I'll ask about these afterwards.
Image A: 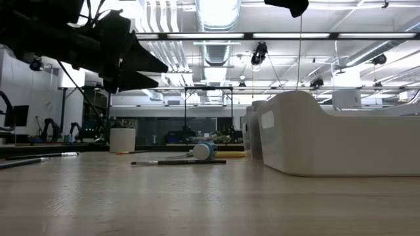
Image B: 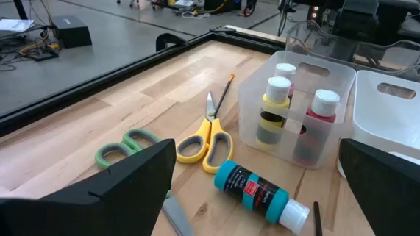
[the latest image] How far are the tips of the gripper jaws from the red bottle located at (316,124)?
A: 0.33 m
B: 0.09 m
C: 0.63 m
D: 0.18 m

D

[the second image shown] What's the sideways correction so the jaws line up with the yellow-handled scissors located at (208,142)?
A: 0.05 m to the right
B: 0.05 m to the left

B

